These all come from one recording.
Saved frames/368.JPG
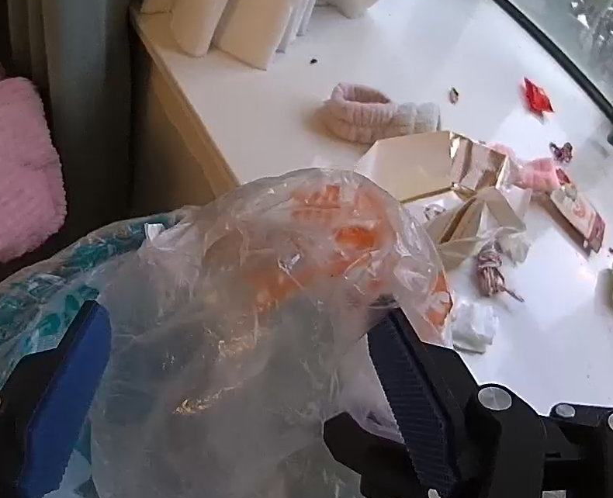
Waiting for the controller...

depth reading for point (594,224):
575 mm.
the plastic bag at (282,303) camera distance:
124 mm.
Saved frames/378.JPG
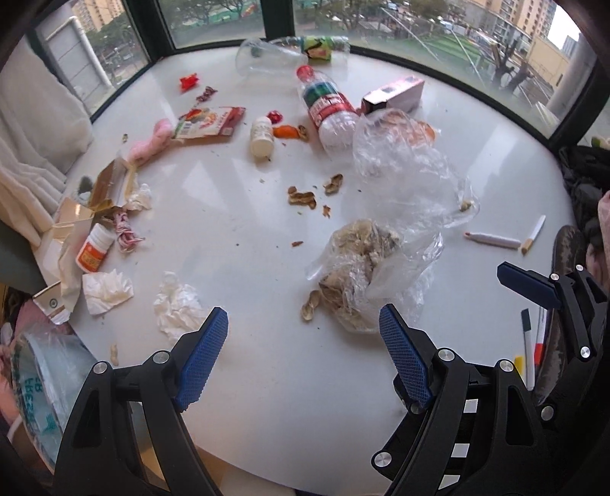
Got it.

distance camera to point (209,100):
372 mm.
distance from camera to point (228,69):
421 mm.
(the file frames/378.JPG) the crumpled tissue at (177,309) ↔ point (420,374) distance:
238 mm.
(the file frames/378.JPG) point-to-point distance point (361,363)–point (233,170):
284 mm.
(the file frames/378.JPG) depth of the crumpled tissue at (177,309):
224 mm.
